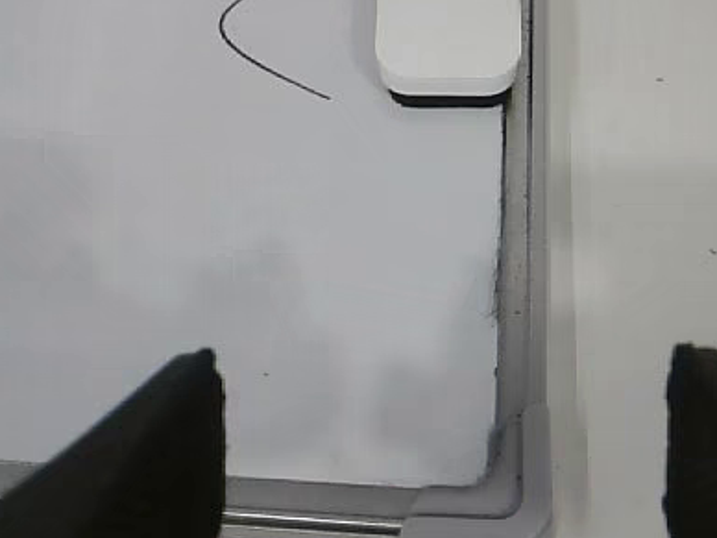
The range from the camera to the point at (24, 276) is 36.2 centimeters.
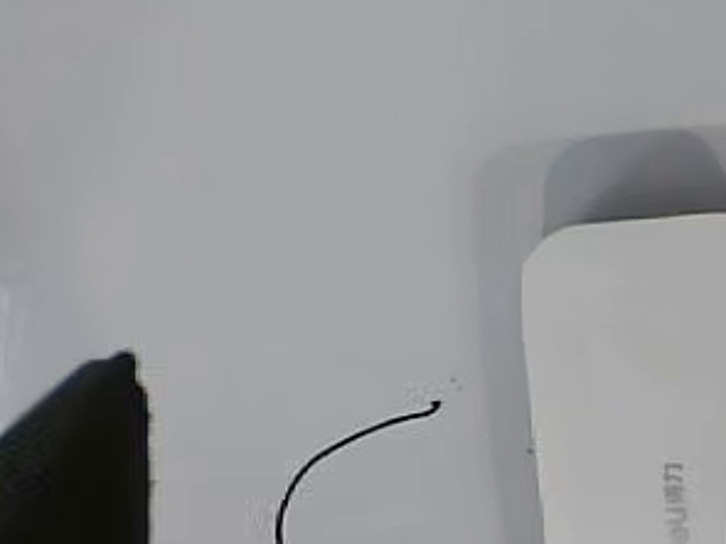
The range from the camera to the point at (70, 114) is 33.4 centimeters.
